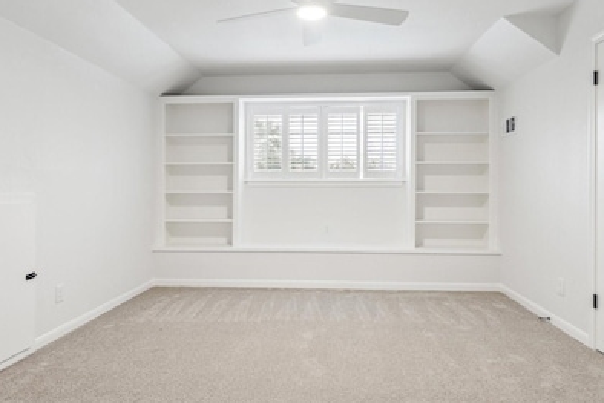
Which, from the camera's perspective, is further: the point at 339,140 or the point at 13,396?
the point at 339,140

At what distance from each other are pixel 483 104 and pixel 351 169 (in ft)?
5.54

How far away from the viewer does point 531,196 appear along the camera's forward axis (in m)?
3.97

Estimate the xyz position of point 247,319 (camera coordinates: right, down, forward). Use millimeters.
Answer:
(-463, 1017, 3846)

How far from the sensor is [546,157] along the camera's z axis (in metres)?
3.65

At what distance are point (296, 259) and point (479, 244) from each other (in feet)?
6.91

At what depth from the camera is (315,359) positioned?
9.61ft

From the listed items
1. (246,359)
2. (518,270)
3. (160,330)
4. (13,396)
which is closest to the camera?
(13,396)

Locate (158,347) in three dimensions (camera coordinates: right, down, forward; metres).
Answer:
(-1.01, 1.03, 3.19)

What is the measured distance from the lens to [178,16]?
341 centimetres

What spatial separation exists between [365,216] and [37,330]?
134 inches

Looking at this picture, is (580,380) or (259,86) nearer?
(580,380)

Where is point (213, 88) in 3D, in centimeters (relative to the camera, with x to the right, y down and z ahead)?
(-106, -138, 530)

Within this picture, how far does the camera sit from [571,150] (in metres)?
3.25

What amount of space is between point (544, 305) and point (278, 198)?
9.87 feet

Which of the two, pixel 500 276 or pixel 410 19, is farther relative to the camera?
pixel 500 276

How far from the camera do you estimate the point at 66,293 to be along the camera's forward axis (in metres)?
3.51

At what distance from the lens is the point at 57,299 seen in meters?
3.40

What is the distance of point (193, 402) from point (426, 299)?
109 inches

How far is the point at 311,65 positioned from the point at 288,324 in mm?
2742

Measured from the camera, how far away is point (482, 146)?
4.98 metres

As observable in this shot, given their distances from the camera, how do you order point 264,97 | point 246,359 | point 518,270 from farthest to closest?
point 264,97
point 518,270
point 246,359

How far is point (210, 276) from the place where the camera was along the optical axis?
5088mm
